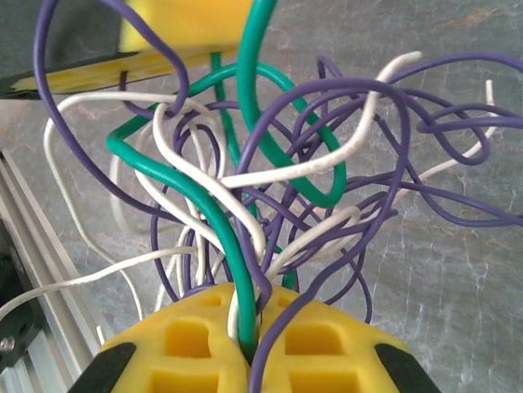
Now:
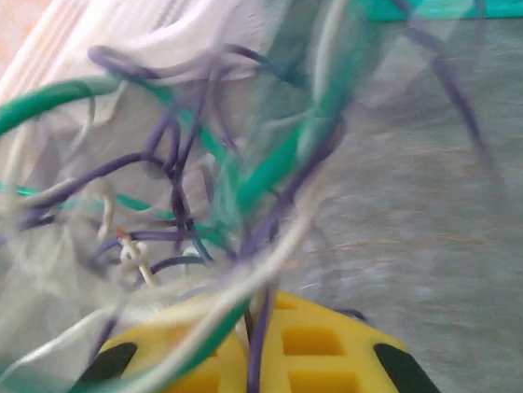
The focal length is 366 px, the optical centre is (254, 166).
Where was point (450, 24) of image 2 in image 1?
out of view
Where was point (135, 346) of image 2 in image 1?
on the gripper
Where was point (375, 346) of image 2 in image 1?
on the gripper
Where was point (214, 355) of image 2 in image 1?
on the gripper
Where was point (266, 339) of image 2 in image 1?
on the gripper
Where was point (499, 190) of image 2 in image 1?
out of view
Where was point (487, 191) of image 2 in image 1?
out of view
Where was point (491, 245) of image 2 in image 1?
out of view
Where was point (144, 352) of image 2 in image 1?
on the gripper
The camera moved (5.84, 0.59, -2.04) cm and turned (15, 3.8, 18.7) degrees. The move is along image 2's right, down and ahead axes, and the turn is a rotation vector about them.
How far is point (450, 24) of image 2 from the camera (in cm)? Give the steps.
Match in image 1: out of view, so can't triangulate
Depth ≈ 25.6 cm
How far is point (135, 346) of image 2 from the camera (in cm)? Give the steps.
Match in image 1: it moves with the camera, so can't triangulate
Depth ≈ 6.3 cm
